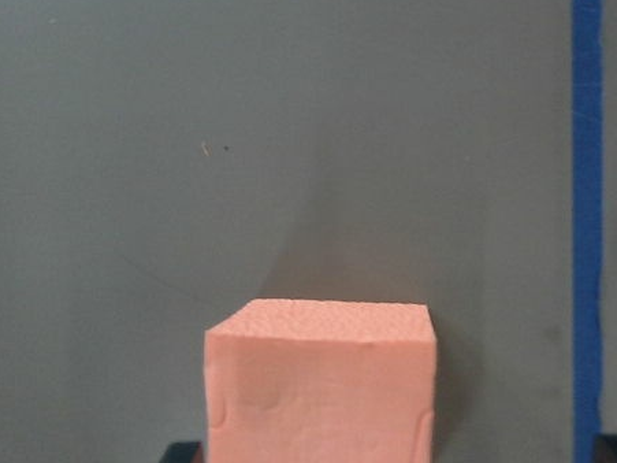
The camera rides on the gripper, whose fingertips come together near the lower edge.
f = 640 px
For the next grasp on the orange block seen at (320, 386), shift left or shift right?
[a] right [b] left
b

